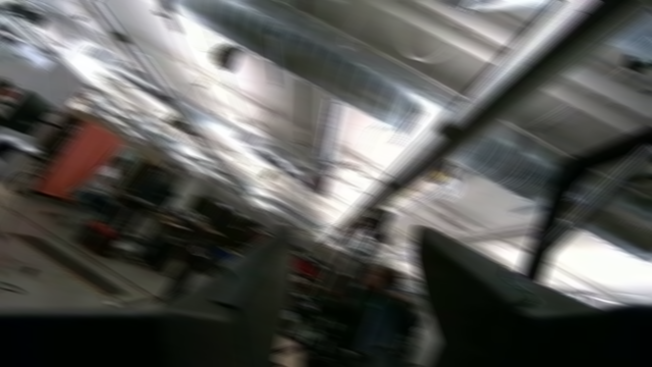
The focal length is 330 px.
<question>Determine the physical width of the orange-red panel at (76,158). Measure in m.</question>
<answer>0.59</answer>
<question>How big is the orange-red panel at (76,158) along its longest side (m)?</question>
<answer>1.29</answer>
